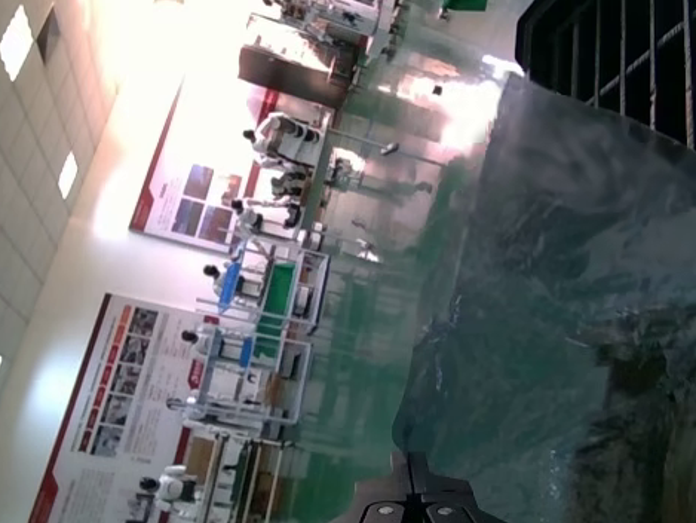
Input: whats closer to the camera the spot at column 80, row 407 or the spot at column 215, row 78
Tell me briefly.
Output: The spot at column 80, row 407 is closest.
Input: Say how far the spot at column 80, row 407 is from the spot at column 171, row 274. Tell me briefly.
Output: I'd say 1.80 meters.
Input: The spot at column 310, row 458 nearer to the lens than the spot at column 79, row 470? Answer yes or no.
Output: Yes.
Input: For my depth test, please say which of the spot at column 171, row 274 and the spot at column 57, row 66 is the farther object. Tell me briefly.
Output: The more distant is the spot at column 171, row 274.
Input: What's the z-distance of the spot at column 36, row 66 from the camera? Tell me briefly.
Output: That's 5.47 meters.
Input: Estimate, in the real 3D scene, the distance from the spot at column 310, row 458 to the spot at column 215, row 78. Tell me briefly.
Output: I'd say 5.10 meters.
